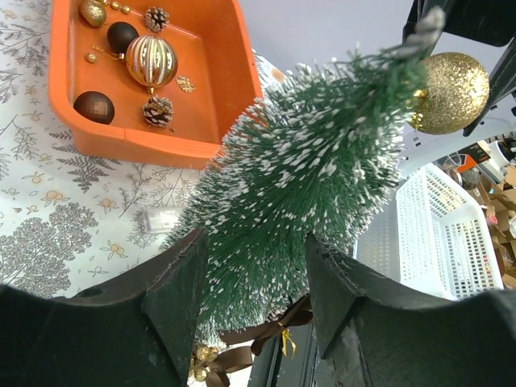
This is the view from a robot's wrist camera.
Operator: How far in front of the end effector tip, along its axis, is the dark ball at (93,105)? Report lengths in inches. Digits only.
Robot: 10.3
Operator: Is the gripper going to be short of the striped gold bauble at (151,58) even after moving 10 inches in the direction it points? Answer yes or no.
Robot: yes
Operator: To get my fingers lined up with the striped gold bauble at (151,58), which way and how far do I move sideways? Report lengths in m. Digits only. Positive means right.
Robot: -0.158
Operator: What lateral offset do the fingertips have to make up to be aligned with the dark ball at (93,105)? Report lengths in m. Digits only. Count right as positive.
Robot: -0.210
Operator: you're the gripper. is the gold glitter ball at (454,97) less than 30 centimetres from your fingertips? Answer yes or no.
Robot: yes
